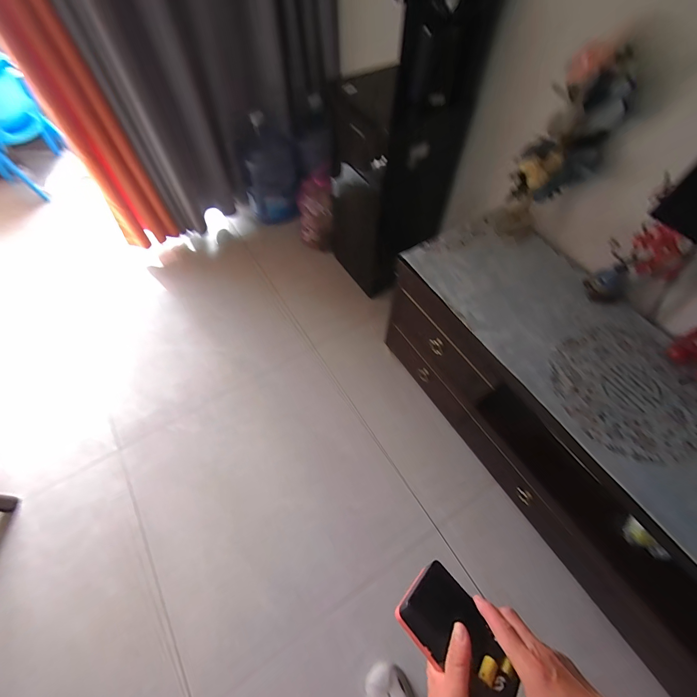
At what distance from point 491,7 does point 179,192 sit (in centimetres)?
115.4

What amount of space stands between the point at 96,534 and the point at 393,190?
1327 mm

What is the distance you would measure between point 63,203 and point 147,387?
4.080 ft

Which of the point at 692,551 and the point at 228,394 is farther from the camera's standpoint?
the point at 228,394

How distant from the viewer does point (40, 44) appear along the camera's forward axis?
883 mm

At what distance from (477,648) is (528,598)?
28.56 inches

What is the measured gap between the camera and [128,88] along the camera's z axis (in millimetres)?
1039

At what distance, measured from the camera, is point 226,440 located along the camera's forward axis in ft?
3.55

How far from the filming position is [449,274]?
852 millimetres

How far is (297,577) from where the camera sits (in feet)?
3.03

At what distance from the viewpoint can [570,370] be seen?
2.330 feet

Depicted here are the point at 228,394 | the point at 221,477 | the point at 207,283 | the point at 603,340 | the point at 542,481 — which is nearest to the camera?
the point at 603,340

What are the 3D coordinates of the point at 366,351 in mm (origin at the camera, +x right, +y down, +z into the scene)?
(65, 10, 1206)

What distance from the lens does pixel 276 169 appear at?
4.594ft

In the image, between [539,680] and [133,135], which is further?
[133,135]

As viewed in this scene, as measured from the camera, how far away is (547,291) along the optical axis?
77.6 centimetres

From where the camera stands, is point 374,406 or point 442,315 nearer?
point 442,315

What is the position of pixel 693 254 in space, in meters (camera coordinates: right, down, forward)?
(0.564, -0.153, 0.539)

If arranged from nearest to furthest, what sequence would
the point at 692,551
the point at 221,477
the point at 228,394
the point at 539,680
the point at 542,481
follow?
the point at 539,680, the point at 692,551, the point at 542,481, the point at 221,477, the point at 228,394

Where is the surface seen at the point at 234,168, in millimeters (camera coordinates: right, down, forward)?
(-481, -760, 1393)

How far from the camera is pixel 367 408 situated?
112.6 centimetres

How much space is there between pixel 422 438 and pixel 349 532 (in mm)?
359

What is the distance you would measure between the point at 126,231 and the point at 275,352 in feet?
2.69
